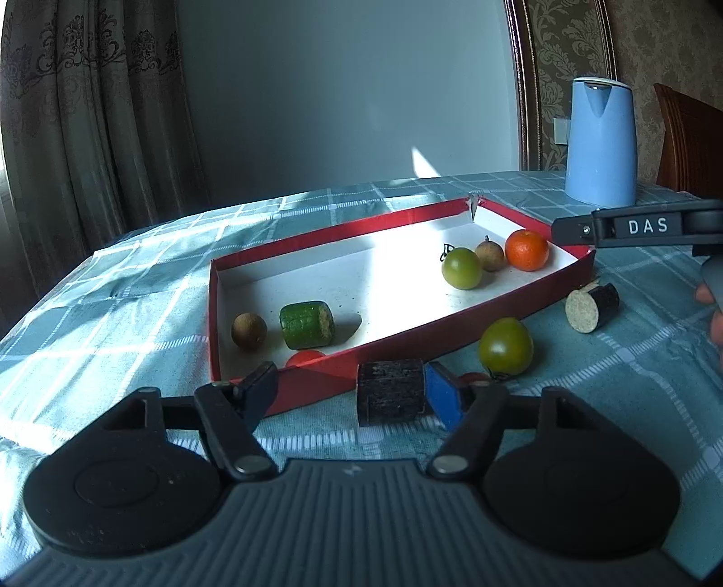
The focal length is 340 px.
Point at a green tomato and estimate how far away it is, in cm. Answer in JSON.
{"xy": [462, 267], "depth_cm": 26.6}
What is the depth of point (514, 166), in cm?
102.6
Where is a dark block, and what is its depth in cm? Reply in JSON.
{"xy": [390, 398], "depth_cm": 14.6}
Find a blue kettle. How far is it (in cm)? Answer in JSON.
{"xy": [601, 142], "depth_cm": 41.7}
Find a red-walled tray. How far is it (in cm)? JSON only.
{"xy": [362, 226], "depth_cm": 36.1}
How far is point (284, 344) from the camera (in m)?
0.240
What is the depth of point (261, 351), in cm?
23.6
